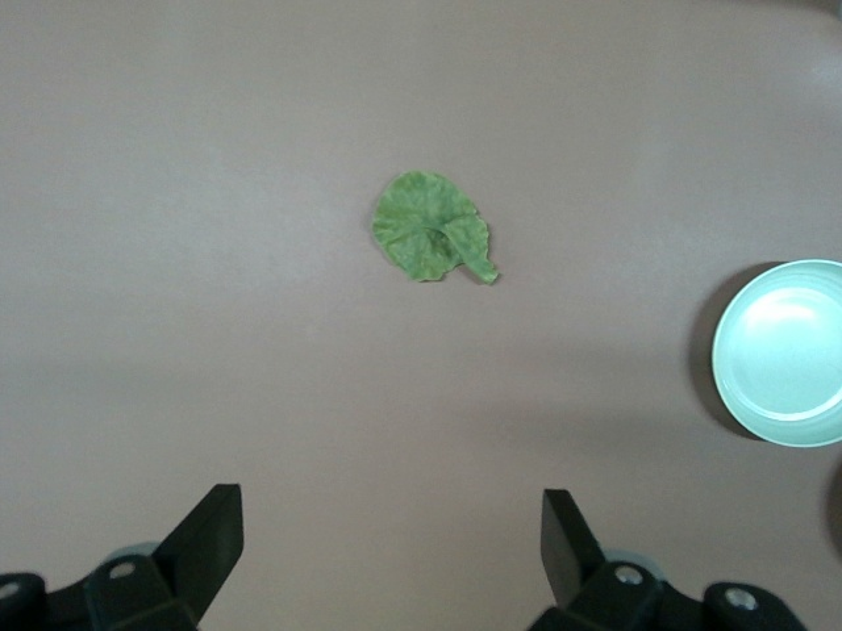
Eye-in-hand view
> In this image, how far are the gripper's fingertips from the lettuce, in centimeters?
40.6 centimeters
